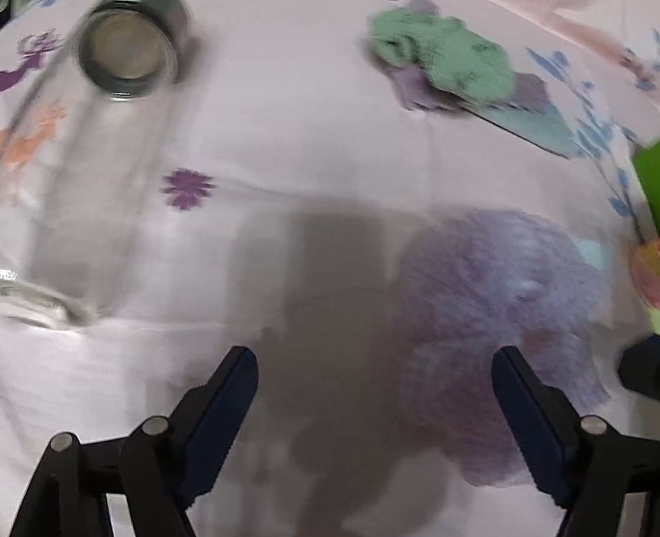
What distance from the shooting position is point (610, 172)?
25.5 cm

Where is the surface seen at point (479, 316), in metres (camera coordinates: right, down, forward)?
(0.062, 0.020, 0.143)

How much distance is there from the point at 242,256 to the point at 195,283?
2.4 cm

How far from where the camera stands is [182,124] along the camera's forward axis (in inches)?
6.87

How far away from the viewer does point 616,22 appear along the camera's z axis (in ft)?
1.129

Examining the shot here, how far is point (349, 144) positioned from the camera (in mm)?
192

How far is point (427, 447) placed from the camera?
0.137m

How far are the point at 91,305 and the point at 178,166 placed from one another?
0.257 ft

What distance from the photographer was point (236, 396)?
0.098 meters

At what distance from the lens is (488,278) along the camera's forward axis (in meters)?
0.148

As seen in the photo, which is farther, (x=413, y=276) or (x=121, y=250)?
(x=413, y=276)

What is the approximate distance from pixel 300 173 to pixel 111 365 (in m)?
0.126

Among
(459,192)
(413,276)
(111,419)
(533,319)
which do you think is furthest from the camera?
(459,192)

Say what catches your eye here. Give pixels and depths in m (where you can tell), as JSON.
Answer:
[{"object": "steel lid", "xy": [133, 40], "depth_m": 0.144}, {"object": "clear glass jar", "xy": [53, 200]}]

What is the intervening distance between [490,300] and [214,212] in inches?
5.09

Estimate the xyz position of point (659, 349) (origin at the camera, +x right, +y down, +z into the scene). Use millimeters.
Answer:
(116, 31, 88)

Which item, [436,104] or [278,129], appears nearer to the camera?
[278,129]

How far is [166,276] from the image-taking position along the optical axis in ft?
0.474
